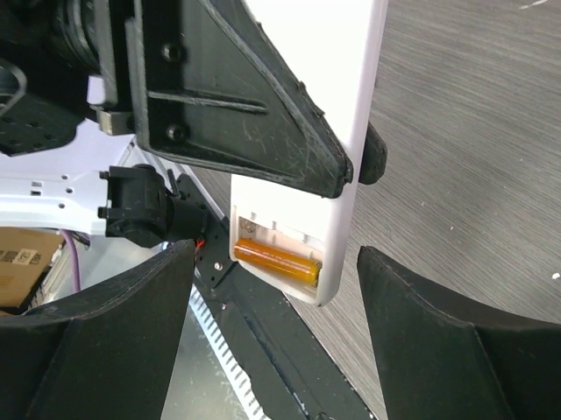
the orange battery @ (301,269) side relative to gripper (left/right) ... right
